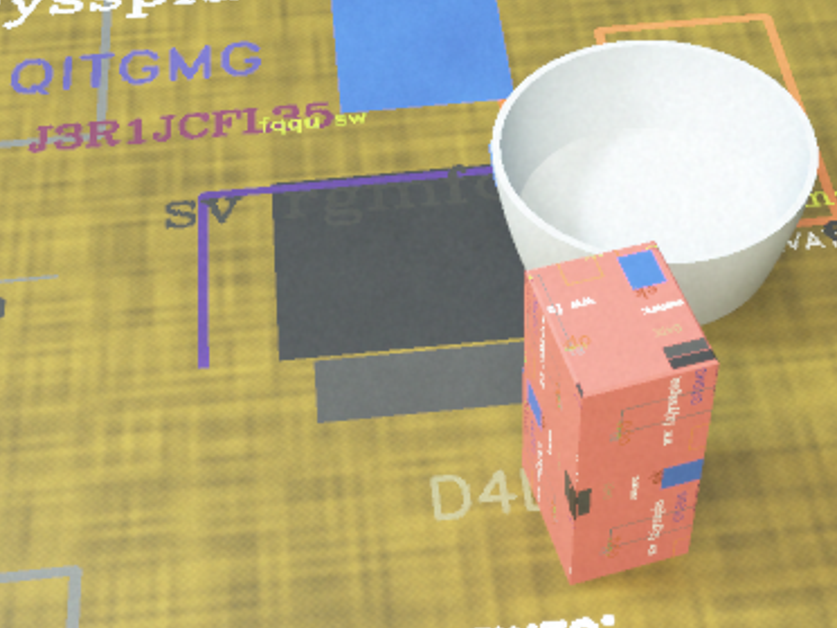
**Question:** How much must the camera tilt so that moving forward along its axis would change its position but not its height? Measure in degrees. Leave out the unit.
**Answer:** 49

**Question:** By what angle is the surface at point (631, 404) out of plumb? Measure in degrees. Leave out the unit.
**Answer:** 0

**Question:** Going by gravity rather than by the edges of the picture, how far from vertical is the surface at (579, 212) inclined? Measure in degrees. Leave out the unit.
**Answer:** 90

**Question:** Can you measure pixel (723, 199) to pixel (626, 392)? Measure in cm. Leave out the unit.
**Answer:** 15.9

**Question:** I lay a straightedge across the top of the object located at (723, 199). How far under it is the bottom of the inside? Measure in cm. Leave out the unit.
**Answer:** 3.0

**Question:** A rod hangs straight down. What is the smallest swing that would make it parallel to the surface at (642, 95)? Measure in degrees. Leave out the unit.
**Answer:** 12

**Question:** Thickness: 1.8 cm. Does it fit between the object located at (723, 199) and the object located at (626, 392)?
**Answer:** yep

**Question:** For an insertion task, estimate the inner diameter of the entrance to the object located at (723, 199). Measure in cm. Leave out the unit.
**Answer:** 9.3

